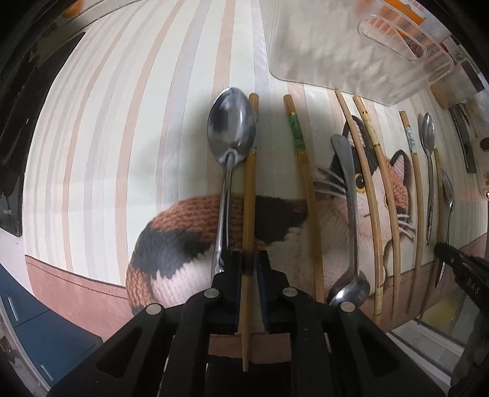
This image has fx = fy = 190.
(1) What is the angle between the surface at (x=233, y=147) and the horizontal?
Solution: 31°.
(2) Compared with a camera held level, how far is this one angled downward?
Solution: 84°.
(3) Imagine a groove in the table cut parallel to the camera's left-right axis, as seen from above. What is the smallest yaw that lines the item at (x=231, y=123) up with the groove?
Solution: 89°.
